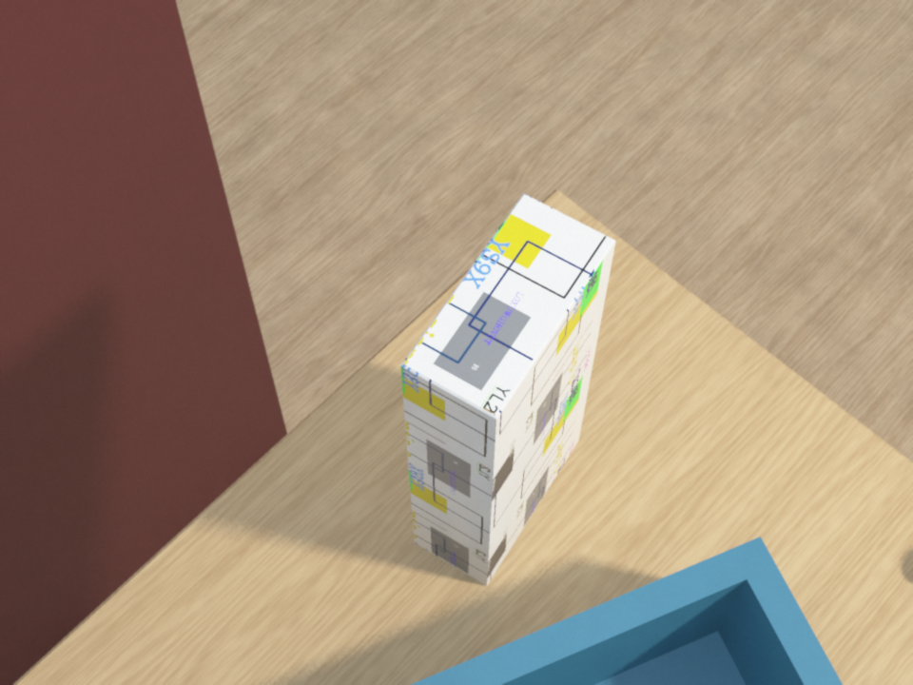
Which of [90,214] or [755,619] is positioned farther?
[90,214]

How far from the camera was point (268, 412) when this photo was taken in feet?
5.084

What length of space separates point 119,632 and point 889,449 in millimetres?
366

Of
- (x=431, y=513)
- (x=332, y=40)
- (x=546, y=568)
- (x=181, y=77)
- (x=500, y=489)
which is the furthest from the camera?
(x=332, y=40)

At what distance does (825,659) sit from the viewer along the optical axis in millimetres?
554

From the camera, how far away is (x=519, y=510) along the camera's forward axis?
623 millimetres

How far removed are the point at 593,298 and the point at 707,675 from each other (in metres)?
0.193

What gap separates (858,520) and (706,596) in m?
0.129

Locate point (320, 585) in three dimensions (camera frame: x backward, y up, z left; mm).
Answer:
(-645, -110, 62)

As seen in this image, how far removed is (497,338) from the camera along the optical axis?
0.499 m

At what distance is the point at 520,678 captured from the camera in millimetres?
554

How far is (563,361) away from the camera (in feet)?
1.780

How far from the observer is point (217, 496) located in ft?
5.213

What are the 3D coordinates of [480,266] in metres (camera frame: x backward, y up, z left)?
(-0.512, 0.027, -0.009)

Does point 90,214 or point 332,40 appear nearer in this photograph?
point 90,214

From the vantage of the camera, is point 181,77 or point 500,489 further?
point 181,77

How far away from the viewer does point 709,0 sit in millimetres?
1950

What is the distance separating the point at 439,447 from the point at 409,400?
0.100 feet

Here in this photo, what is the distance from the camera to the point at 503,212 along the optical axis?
1791mm

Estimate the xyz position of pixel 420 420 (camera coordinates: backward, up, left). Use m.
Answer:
(-0.525, -0.029, 0.013)

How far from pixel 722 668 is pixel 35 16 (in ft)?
1.891

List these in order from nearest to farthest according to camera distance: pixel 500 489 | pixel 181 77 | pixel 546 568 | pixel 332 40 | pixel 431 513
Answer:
pixel 500 489
pixel 431 513
pixel 546 568
pixel 181 77
pixel 332 40

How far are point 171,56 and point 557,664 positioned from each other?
616 millimetres
